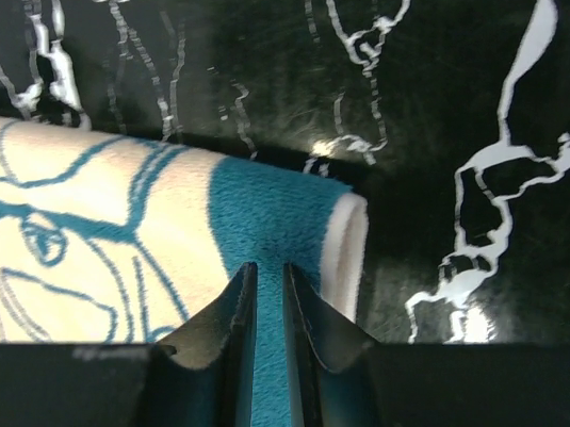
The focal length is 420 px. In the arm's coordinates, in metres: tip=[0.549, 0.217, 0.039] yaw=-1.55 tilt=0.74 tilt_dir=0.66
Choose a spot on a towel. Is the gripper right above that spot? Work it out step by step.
Towel: at (71, 235)
Going straight down, the gripper lands at: (276, 267)
Error right in the picture ~ -0.125 m
Error up in the picture ~ -0.010 m (measured in the arm's xy plane; from this camera angle, the point appears above the landing spot)
Picture right, in the arm's axes = (cos(yaw), sin(yaw)) = (cos(-1.55), sin(-1.55)) = (0.021, -1.000)
Picture up, in the arm's axes = (-sin(yaw), cos(yaw)) = (1.000, 0.021)
Move = error right * picture right + error up * picture up = -0.125 * (0.021, -1.000) + (-0.010) * (1.000, 0.021) = (-0.013, 0.125) m
Target = tip + move = (0.549, 0.217) + (-0.013, 0.125) = (0.536, 0.342) m
Distance to move = sqrt((-0.013)**2 + 0.125**2) = 0.126 m
Lined up (within 0.02 m)? 0.126 >= 0.02, so no
